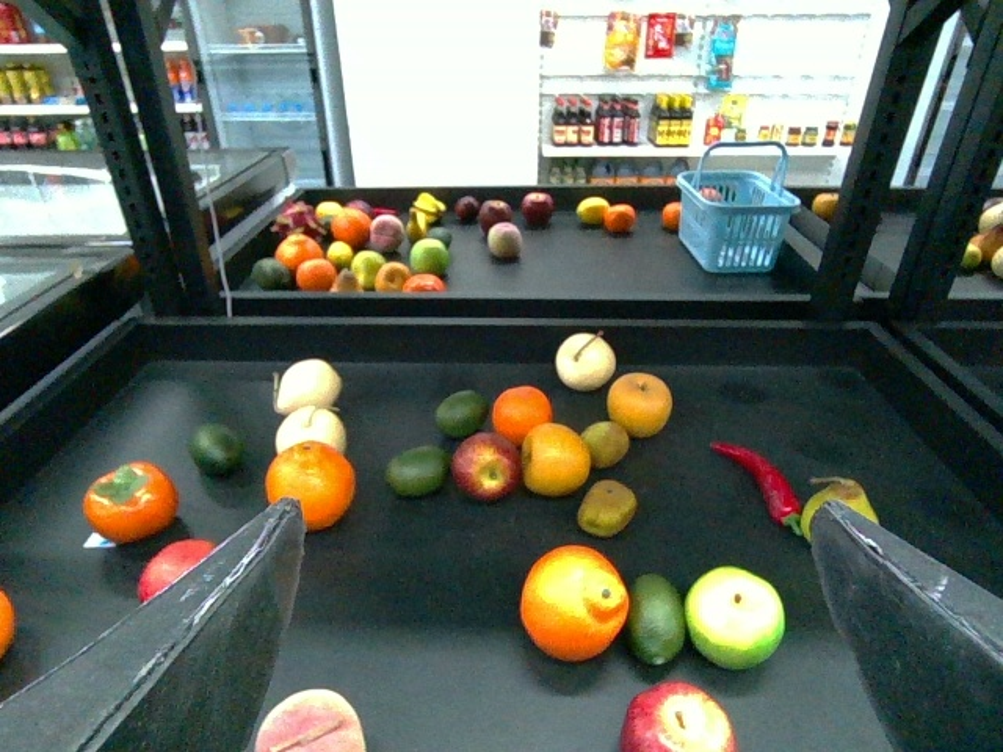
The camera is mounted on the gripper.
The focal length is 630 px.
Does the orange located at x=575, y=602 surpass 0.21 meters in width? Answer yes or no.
no

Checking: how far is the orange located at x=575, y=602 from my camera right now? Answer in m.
0.515 meters

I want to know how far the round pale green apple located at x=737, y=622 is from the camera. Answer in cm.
51.7 centimeters

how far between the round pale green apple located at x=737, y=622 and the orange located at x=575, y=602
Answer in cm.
13.6 centimeters

